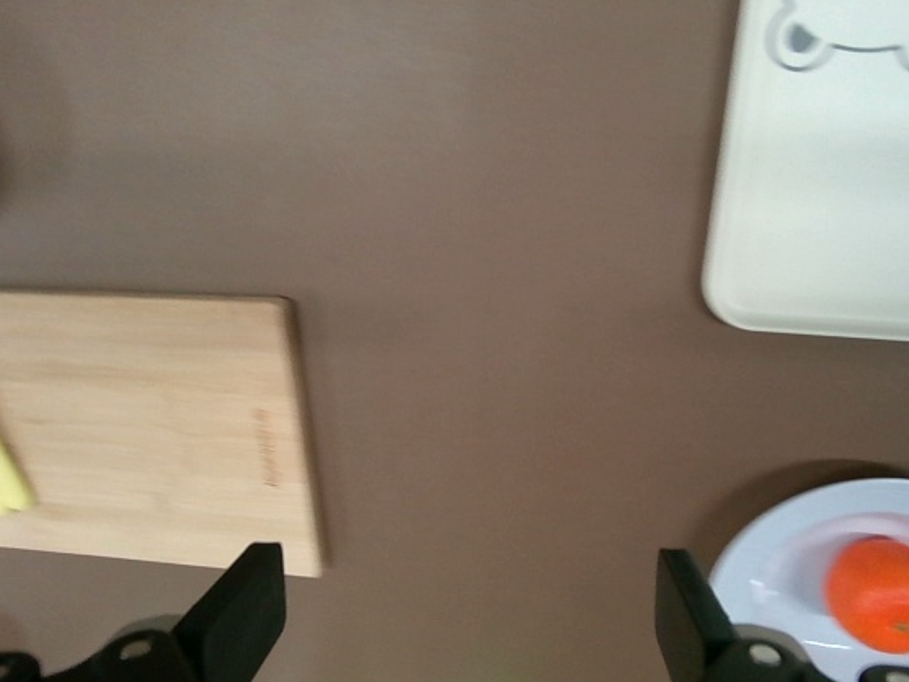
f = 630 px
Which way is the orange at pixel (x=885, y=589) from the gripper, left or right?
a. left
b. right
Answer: b
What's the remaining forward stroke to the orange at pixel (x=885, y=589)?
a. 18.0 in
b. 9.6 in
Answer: b
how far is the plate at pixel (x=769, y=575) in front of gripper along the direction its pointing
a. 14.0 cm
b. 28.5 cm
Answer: b
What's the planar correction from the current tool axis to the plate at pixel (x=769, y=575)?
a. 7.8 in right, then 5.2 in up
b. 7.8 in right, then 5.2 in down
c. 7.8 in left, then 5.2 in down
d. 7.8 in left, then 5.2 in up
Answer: b
